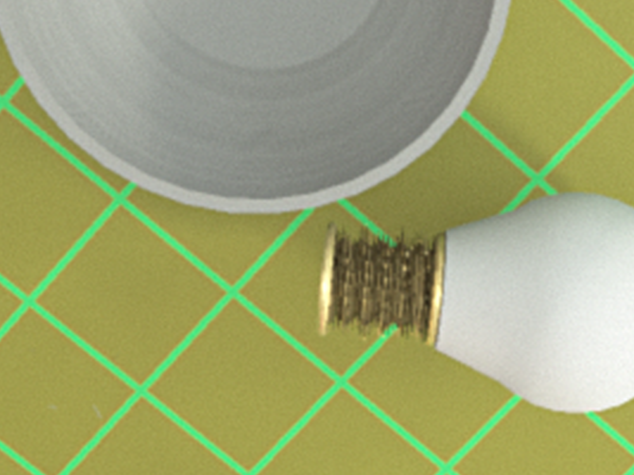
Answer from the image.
[request] Estimate depth: the spot at 449,13. (in cm)
[reply] 31.5
[request] Could you estimate how far the spot at 51,191 is from the camera? (in cm)
[reply] 35.1
[request] Based on this photo, what's the distance between the spot at 193,134 and the bulb at 525,298? (in cm)
[reply] 8.1
[request] how far away is the bulb at 525,298 from the camera in this shot
(in cm)
[reply] 30.6
